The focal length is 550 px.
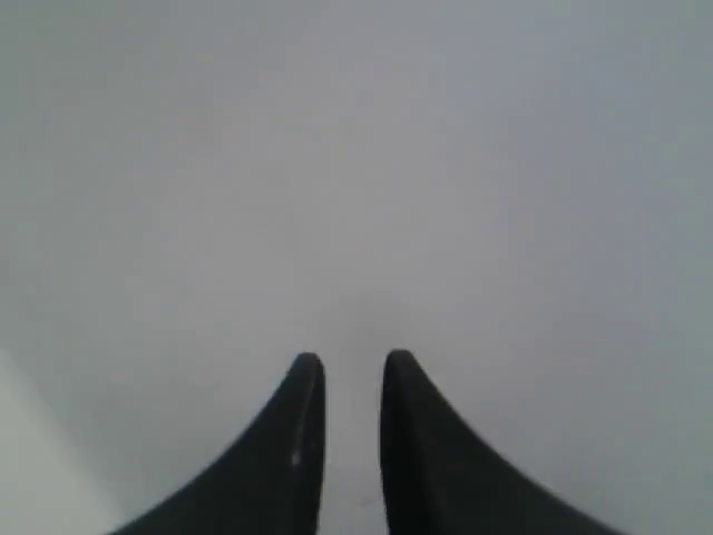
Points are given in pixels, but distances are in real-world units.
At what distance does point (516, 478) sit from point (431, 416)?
0.061 ft

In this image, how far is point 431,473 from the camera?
7.3 cm

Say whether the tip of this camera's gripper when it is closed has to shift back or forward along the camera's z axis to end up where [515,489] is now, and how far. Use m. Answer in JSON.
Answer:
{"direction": "back", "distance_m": 0.051}

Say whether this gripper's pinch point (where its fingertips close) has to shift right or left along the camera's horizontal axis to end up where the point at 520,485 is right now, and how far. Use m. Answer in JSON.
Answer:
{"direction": "right", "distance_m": 0.022}

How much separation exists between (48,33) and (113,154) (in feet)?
0.273

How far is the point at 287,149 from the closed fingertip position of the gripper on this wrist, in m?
0.219

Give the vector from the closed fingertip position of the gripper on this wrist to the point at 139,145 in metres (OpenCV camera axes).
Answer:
(-0.125, -0.089, 0.203)

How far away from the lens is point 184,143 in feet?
1.055

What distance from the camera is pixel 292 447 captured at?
79 mm

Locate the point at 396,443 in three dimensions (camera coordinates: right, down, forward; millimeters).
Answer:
(7, 34, 94)

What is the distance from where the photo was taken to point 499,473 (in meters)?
0.073

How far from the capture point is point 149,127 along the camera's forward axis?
32.3cm

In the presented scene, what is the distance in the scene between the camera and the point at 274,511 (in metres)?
0.063

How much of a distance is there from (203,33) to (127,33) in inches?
1.79

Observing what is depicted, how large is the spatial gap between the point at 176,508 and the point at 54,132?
1.058 feet

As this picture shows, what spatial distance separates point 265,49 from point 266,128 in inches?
1.81

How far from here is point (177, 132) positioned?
32.2cm

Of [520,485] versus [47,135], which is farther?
[47,135]

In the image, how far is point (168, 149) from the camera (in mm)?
322

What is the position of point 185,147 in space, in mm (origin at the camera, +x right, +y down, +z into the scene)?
(-99, -56, 322)

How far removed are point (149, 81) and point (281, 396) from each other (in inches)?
11.06

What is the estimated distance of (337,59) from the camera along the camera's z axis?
318 millimetres

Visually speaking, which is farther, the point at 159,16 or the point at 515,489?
the point at 159,16

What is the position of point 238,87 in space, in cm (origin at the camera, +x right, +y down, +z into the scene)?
(-6.7, -9.1, 32.1)

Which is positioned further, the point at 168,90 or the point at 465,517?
the point at 168,90
